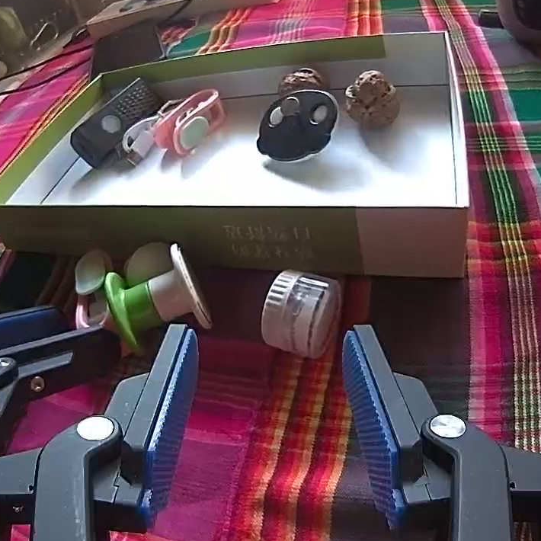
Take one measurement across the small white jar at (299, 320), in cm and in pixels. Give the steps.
Physical size ≈ 2.7 cm
Opposite edges: (291, 354), (311, 273)
Apparent size = √((311 - 291)² + (354 - 273)²) = 83 px
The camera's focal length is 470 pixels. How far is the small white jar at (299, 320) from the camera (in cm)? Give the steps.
Depth = focal length · physical size / apparent size = 470 · 2.7 / 83 = 15.3 cm
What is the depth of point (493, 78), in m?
0.26
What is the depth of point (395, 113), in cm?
23.0
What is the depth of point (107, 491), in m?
0.07
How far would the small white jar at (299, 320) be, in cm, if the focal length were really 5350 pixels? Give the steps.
Depth = focal length · physical size / apparent size = 5350 · 2.7 / 83 = 174.0 cm
